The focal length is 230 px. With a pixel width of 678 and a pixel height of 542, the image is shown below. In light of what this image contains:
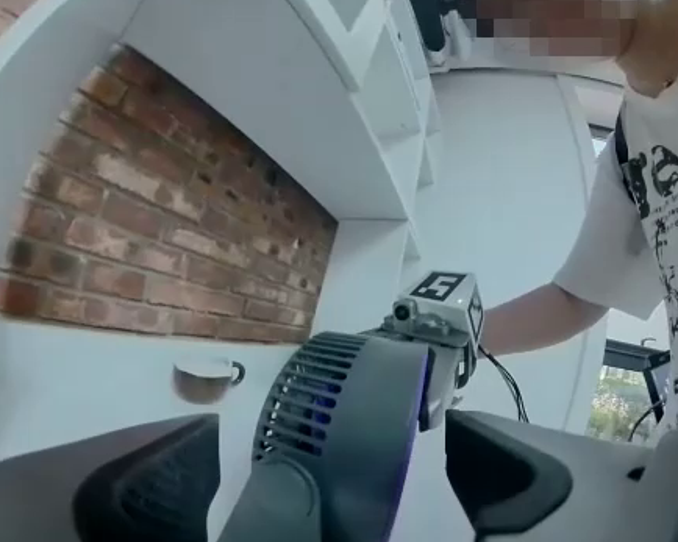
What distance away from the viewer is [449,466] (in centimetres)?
8.2

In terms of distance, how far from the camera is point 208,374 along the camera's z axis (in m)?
0.31

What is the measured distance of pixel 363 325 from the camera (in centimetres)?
66.3

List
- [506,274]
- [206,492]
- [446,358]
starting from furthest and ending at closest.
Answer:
[506,274], [446,358], [206,492]

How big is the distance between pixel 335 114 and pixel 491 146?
3.740 ft

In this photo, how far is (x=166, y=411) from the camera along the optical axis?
0.944 feet

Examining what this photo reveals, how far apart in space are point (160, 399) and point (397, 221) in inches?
28.02

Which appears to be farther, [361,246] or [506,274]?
[506,274]

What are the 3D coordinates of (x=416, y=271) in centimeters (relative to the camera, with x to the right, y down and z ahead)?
(31.7, -0.4, 94.5)

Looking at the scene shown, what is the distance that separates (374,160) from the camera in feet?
1.55

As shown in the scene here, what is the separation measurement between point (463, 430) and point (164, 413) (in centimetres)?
42.2

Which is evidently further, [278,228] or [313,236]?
[313,236]

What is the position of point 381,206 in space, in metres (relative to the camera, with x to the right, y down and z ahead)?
(0.120, -0.182, 0.656)

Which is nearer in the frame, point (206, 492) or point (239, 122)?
point (206, 492)

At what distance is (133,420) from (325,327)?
21.46 inches

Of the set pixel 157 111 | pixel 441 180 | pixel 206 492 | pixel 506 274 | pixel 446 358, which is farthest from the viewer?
pixel 441 180

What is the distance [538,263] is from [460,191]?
49.0 centimetres

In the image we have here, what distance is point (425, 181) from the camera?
1.01 meters

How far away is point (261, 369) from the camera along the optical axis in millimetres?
497

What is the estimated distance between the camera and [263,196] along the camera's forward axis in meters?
0.62

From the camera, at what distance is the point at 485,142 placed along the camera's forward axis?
1092 mm

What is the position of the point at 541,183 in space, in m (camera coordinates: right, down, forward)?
(0.967, -0.452, 0.917)

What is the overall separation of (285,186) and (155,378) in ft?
1.92
